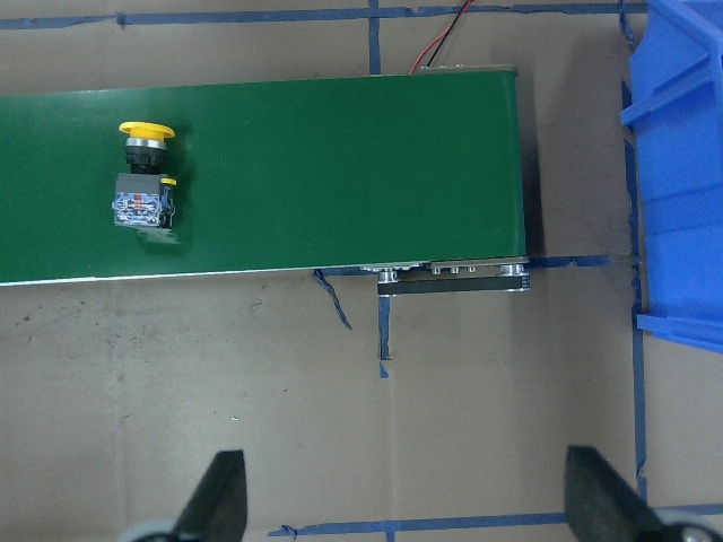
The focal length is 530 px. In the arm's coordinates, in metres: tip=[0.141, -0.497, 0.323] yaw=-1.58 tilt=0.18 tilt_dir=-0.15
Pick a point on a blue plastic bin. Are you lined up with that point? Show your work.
Blue plastic bin: pixel (673, 113)
Where the gripper would land: (370, 358)
Error right in the picture ≈ 0.246 m
Error up in the picture ≈ 0.198 m
Picture right, in the arm's axes = (cos(yaw), sin(yaw)) = (cos(-1.58), sin(-1.58)) = (-0.009, -1.000)
Picture up, in the arm's axes = (-sin(yaw), cos(yaw)) = (1.000, -0.009)
Move = error right × picture right + error up × picture up = 0.246 × (-0.009, -1.000) + 0.198 × (1.000, -0.009) = (0.196, -0.248) m
Target = tip + move = (0.141, -0.497) + (0.196, -0.248) = (0.337, -0.745) m
Distance to move = √(0.196² + (-0.248)²) = 0.316 m
Lined up (within 0.02 m)? 0.316 ≥ 0.02, so no
